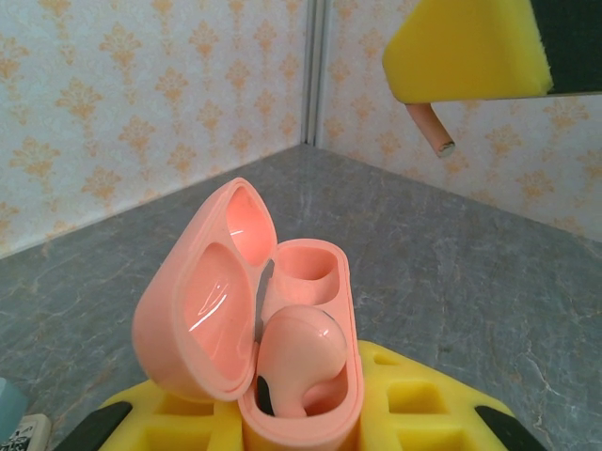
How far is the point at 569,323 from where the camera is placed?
0.405m

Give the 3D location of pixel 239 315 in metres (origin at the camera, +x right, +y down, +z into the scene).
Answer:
(-0.010, 0.016, 0.068)

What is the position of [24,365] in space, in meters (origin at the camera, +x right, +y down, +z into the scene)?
(-0.244, 0.126, 0.329)

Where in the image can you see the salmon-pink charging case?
[283,311]

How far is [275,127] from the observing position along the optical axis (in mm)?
810

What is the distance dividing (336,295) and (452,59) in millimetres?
59

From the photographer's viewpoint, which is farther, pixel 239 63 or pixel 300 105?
pixel 300 105

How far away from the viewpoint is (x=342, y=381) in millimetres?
61

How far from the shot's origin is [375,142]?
799mm

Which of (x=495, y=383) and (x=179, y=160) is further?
(x=179, y=160)

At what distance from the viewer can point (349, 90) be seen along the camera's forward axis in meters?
0.793

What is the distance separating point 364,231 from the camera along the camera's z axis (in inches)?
21.47

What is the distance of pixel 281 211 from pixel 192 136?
0.730 ft

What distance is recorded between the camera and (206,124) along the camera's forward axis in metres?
0.668

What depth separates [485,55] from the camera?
76 millimetres

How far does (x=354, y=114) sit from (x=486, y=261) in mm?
447

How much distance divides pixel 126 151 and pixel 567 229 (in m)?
0.736

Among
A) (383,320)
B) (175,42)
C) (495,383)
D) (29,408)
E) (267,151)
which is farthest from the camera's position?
(267,151)
